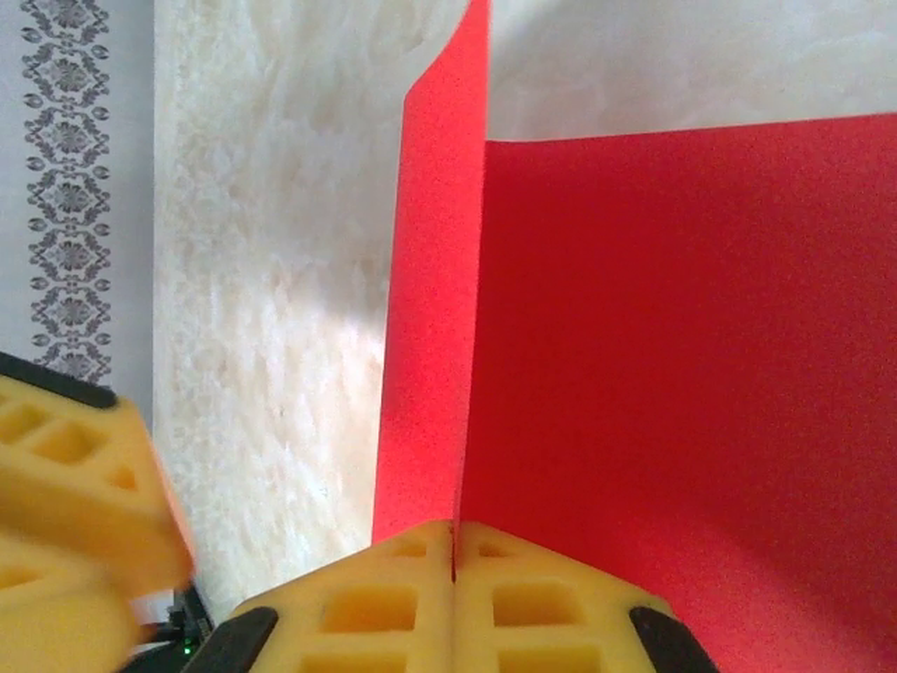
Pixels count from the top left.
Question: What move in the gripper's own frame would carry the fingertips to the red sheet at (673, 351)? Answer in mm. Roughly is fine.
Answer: 41 mm to the right / 27 mm up / 22 mm forward

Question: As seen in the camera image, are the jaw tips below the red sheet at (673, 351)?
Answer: yes

